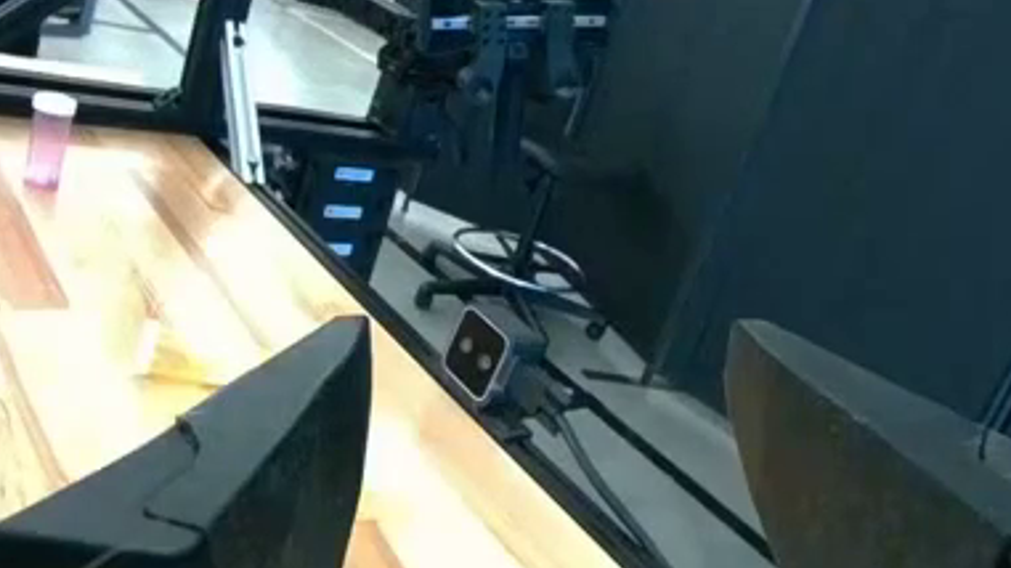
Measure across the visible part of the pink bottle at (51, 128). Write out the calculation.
True size ≈ 6.6 cm
Edges: (45, 188), (55, 93)
Apparent size = √((55 − 45)² + (188 − 93)²) = 96 px
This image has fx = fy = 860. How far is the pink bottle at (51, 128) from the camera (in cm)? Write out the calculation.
Depth = focal length × true size ÷ apparent size = 860 × 6.6 ÷ 96 = 59.1 cm
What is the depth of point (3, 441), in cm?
35.1
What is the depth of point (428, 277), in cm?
280.0
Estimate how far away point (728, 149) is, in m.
2.465
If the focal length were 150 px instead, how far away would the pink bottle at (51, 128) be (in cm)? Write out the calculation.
Depth = focal length × true size ÷ apparent size = 150 × 6.6 ÷ 96 = 10.3 cm
